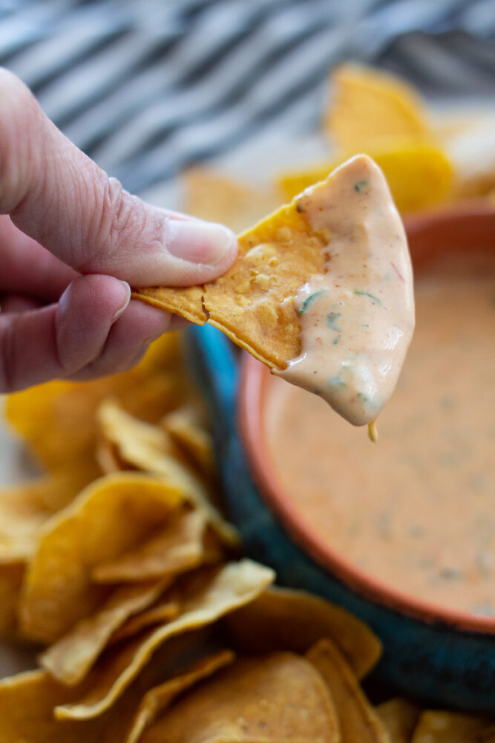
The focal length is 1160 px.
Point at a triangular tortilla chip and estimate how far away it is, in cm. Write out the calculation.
Position in the image: (193, 616)
Opposite edges: (59, 718), (257, 564)
Size in the image = sqrt((257 - 59)^2 + (718 - 564)^2) = 251 px
Actual size: about 5.9 cm
Depth = focal length * actual size / size in the image = 1160 * 5.9 / 251 = 27.3 cm
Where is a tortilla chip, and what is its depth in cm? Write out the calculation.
Position in the image: (266, 278)
Opposite edges: (223, 331), (364, 157)
Size in the image = sqrt((364 - 223)^2 + (331 - 157)^2) = 224 px
Actual size: about 4.4 cm
Depth = focal length * actual size / size in the image = 1160 * 4.4 / 224 = 22.8 cm
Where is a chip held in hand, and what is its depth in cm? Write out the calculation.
Position in the image: (320, 293)
Opposite edges: (280, 375), (378, 168)
Size in the image = sqrt((378 - 280)^2 + (375 - 168)^2) = 229 px
Actual size: about 4.5 cm
Depth = focal length * actual size / size in the image = 1160 * 4.5 / 229 = 22.8 cm
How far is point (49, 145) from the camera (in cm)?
20.5
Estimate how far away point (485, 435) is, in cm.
30.3
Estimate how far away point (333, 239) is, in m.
0.232
